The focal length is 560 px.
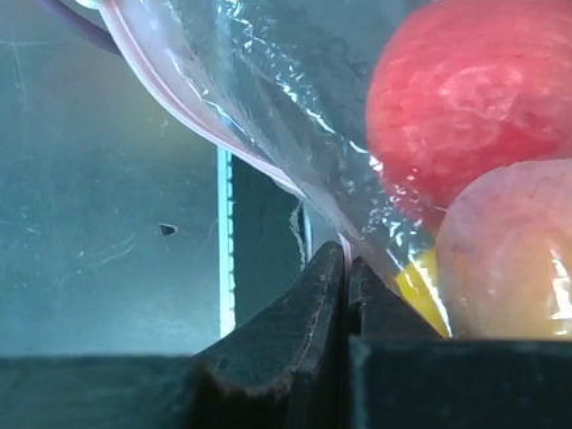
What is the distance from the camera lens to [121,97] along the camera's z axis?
15.86 inches

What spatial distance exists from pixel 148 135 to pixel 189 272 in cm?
9.6

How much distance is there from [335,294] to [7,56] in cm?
45.8

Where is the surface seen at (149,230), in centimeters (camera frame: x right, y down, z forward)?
(-8.7, 1.0, 38.6)

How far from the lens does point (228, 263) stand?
348 millimetres

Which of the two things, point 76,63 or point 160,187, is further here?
point 76,63

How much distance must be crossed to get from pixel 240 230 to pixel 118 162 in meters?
0.116

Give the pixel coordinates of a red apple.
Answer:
(491, 90)

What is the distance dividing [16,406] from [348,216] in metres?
0.106

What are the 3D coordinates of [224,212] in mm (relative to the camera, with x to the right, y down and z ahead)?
(-35, -1, 350)

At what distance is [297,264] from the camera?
0.317 metres

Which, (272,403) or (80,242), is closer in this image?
(272,403)

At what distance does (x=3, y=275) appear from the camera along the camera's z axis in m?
0.478

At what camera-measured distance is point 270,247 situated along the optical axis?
0.329 metres

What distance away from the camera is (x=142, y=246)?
15.37 inches

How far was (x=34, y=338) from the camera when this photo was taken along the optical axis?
1.495ft

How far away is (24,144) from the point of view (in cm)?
46.4

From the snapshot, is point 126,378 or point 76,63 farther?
point 76,63
